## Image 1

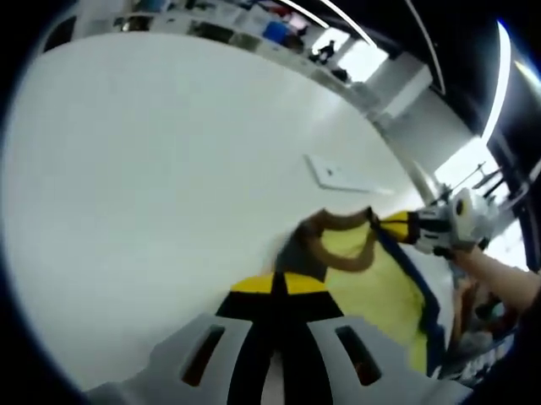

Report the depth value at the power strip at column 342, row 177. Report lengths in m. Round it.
0.3 metres

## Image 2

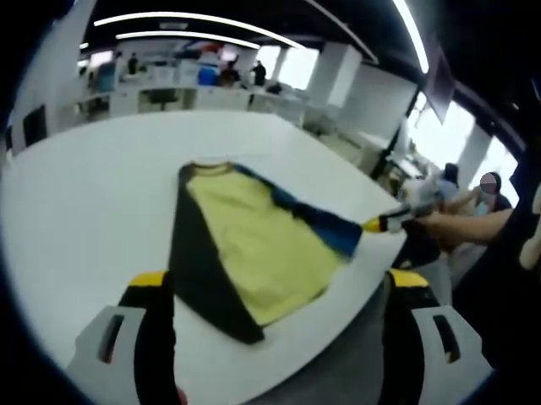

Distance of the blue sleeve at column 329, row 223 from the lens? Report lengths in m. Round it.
0.4 metres

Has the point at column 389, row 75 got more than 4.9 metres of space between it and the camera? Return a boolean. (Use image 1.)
false

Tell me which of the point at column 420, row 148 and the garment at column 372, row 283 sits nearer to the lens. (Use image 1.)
the garment at column 372, row 283

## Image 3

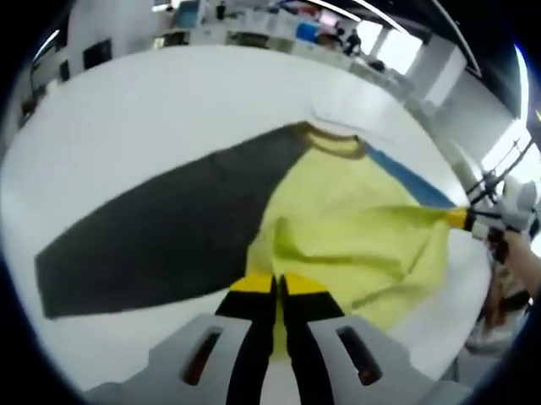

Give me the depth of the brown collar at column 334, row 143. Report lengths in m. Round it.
0.3 metres

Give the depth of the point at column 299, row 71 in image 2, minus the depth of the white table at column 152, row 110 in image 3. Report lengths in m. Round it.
4.9 metres

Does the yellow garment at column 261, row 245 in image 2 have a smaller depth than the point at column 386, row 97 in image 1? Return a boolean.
true

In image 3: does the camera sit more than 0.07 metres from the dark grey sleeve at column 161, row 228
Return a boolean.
true

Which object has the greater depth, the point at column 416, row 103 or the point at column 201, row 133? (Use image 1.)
the point at column 416, row 103

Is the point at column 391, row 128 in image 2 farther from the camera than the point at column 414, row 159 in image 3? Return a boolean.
true

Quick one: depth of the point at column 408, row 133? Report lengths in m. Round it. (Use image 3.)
0.5 metres

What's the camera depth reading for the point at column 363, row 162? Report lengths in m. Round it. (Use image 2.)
2.3 metres

